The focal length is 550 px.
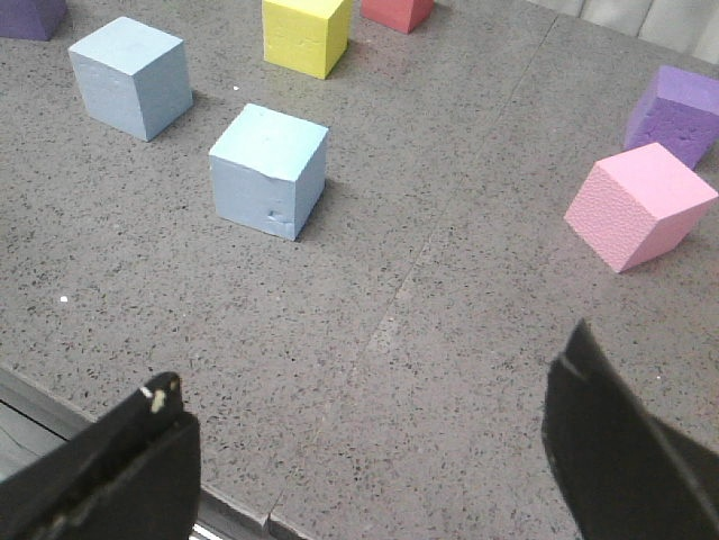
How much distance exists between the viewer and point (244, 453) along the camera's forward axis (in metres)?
0.298

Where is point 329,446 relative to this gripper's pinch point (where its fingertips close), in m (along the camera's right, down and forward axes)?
(-0.018, 0.072, 0.189)

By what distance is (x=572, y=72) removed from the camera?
57.7 cm

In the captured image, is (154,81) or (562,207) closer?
(154,81)

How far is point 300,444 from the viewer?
0.998 ft

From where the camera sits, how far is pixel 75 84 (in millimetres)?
474

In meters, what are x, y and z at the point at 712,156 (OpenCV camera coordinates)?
(0.328, -0.092, 0.513)

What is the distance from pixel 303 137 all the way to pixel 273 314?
0.394ft

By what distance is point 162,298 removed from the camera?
1.154ft

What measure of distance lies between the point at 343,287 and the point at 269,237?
66 mm

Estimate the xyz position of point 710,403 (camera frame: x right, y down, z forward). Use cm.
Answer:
(22.2, 9.1, 34.9)

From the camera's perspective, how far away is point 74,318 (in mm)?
337

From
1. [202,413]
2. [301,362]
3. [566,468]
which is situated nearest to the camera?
[566,468]

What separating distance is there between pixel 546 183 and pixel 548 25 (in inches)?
10.67

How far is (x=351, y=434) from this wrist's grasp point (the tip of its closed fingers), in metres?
0.206

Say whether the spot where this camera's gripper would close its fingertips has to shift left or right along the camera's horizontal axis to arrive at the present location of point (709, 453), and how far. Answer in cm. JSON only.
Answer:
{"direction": "right", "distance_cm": 4.7}

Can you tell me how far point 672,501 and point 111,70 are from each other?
0.426 metres

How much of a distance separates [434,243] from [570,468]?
1.009 feet

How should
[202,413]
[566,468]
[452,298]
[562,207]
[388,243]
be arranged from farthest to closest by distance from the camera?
[562,207] > [388,243] > [452,298] > [202,413] > [566,468]

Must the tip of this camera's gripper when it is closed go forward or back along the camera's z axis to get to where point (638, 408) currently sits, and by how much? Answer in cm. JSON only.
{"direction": "back", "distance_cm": 2.6}

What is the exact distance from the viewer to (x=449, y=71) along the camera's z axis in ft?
1.808

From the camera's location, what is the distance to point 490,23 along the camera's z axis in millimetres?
621

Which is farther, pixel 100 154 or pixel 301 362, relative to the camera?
pixel 100 154

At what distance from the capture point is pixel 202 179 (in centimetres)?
42.2

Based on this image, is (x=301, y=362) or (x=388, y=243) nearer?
(x=301, y=362)

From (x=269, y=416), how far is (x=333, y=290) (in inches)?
3.73

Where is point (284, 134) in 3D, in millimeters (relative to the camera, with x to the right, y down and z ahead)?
(-48, -83, 374)
